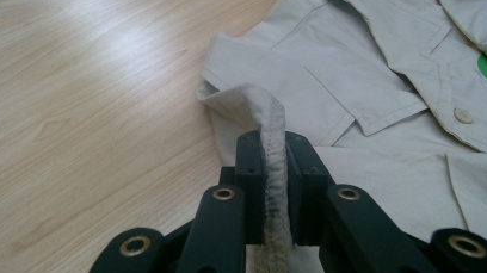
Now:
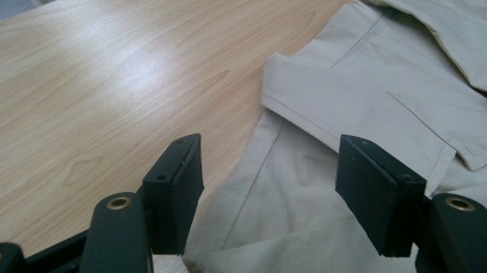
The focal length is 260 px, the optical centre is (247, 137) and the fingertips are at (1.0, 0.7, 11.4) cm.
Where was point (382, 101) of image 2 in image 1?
[297, 75]
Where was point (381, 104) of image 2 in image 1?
[296, 77]
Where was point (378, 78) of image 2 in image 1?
[312, 58]
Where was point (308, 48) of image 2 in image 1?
[255, 30]
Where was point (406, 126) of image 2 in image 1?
[315, 97]
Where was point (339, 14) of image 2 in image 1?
out of view
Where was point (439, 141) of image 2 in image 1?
[342, 110]
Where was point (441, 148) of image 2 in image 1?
[342, 116]
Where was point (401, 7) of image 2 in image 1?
out of view
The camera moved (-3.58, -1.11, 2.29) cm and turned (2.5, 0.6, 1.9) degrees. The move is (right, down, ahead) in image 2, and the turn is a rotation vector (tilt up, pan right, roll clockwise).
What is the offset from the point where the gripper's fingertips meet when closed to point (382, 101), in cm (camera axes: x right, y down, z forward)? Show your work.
Same point in image 1: (297, 75)
Lens distortion: small
Without the rotation = (297, 75) rotated by (-2.5, -0.6, -1.9) degrees = (292, 85)
Shift in x = 292 − 382 = -90 px
Pixels from centre = 292 − 247 = 45 px
Depth = (focal length × move right − pixels from centre × move ahead) / shift = (260 × (-3.58) − 45 × 2.29) / (-90) = (-930.8 − 103.05) / (-90) = -1033.85 / (-90) = 11.5 cm
Right of the camera = (x − centre x) × depth / focal length = (382 − 247) × 11.5 / 260 = 6.0 cm
Down from the camera = (y − centre y) × depth / focal length = (101 − 137) × 11.5 / 260 = -1.6 cm
From the fingertips = (right, down, depth) − fingertips = (6.0, -1.6, 11.5) − (1.0, 0.7, 11.4) = (5.0, -2.3, 0.1) cm
Would the fingertips close on that exact spot? no
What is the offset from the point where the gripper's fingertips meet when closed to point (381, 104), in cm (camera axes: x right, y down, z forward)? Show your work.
Same point in image 1: (296, 77)
Lens distortion: small
Without the rotation = (296, 77) rotated by (-2.5, -0.6, -1.9) degrees = (291, 87)
Shift in x = 291 − 381 = -90 px
Pixels from centre = 291 − 247 = 44 px
Depth = (focal length × move right − pixels from centre × move ahead) / shift = (260 × (-3.58) − 44 × 2.29) / (-90) = (-930.8 − 100.76) / (-90) = -1031.56 / (-90) = 11.5 cm
Right of the camera = (x − centre x) × depth / focal length = (381 − 247) × 11.5 / 260 = 5.9 cm
Down from the camera = (y − centre y) × depth / focal length = (104 − 137) × 11.5 / 260 = -1.5 cm
From the fingertips = (right, down, depth) − fingertips = (5.9, -1.5, 11.5) − (1.0, 0.7, 11.4) = (4.9, -2.2, 0.1) cm
Would the fingertips close on that exact spot? no
